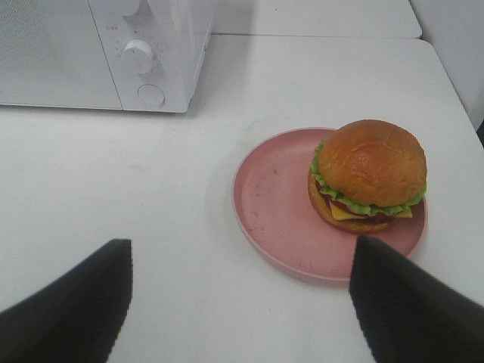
The Euclidean distance from the gripper fingertips to the burger at (370, 170) is 26.3 cm.
The fingertips would draw even with the pink plate at (280, 205) after a forward move of 29.2 cm.
Aligning the TCP with the pink plate at (280, 205) requires a shift to the right.
